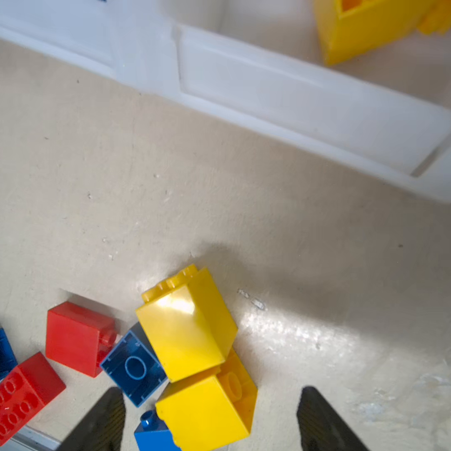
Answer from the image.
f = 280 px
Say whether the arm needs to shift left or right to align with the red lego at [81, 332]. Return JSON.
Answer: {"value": "left"}
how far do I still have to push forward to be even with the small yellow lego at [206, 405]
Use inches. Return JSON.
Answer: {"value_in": 1.0}
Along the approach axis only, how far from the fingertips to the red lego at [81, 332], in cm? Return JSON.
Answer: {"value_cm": 6.9}
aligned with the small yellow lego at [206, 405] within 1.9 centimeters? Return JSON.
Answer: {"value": false}
